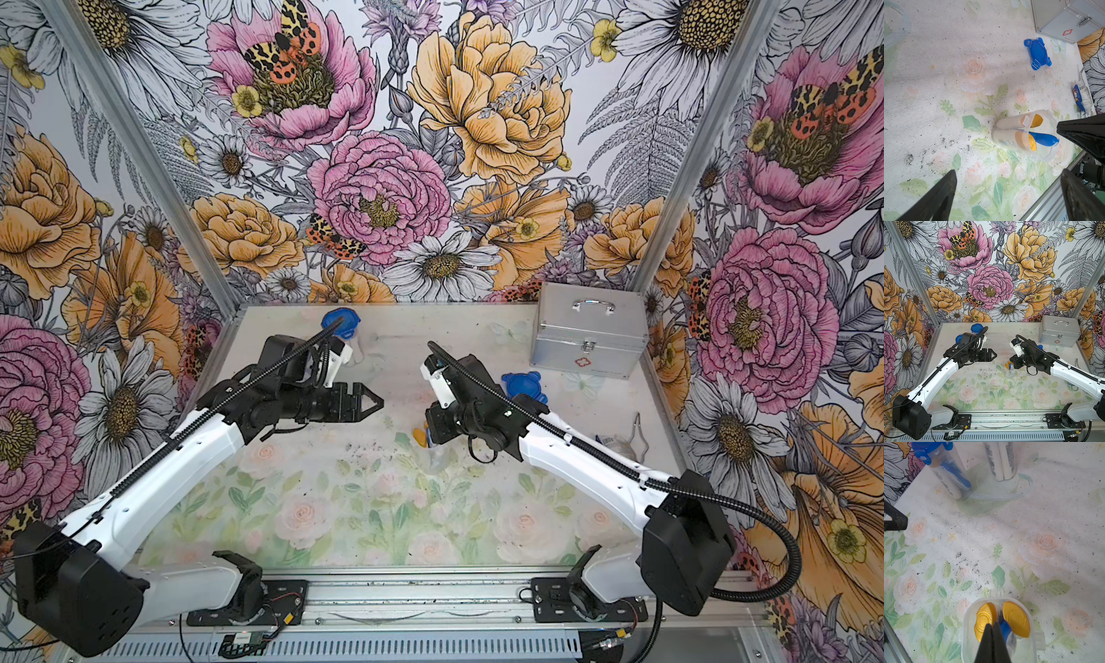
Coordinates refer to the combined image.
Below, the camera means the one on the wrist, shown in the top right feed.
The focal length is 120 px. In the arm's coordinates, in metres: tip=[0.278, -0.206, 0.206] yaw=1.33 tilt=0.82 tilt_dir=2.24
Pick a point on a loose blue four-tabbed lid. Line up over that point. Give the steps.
Loose blue four-tabbed lid: at (1038, 53)
Spot straight below the gripper: (959, 145)
Error right in the picture ≈ 0.244 m
Error up in the picture ≈ 0.268 m
Picture right, in the arm's axes = (cos(yaw), sin(yaw)) = (cos(1.33), sin(1.33)) = (0.238, 0.971)
Picture up, in the arm's axes = (-sin(yaw), cos(yaw)) = (-0.971, 0.238)
Move = error right × picture right + error up × picture up = 0.244 × (0.238, 0.971) + 0.268 × (-0.971, 0.238) = (-0.202, 0.301) m
New position = tip + move = (0.278, -0.206) + (-0.202, 0.301) = (0.076, 0.095) m
Distance to move = √((-0.202)² + 0.301²) = 0.362 m
Already lined up (within 0.02 m)? 0.362 ≥ 0.02, so no
